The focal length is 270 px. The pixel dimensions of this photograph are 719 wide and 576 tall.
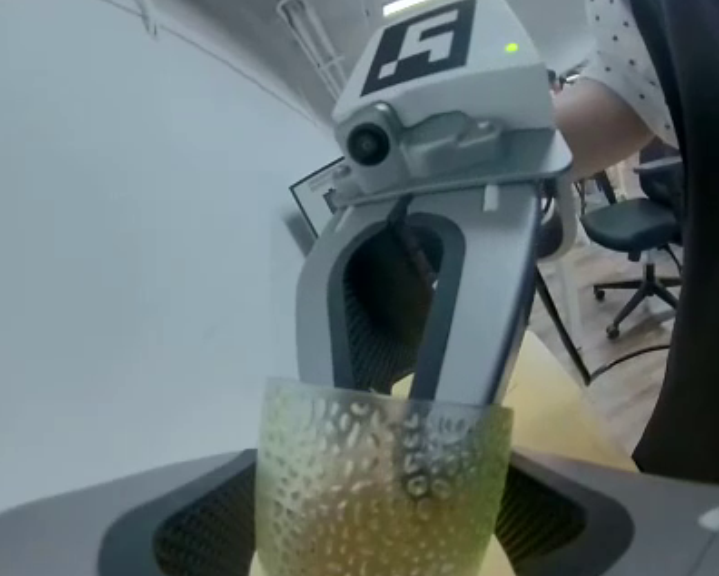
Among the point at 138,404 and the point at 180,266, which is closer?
the point at 138,404

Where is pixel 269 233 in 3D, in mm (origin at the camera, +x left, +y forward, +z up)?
(349, 1039, 215)

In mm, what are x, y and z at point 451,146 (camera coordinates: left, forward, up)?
(-40, 112, 64)

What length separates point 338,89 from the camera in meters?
3.661

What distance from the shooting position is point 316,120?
10.897ft

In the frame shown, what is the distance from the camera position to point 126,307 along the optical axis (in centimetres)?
41.2

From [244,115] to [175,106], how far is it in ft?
1.901

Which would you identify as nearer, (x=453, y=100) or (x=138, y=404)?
(x=453, y=100)

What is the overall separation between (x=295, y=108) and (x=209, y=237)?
242.4cm

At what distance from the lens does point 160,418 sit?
0.382m

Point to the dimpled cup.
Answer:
[371, 487]

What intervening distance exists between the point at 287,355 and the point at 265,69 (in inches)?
99.15

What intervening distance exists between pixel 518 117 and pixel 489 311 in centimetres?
9.2

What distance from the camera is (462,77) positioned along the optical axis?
0.338 feet

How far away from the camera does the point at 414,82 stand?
113 millimetres

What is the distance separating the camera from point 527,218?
0.097 m

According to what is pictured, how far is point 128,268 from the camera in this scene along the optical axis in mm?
444

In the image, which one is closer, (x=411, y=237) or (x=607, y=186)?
(x=411, y=237)
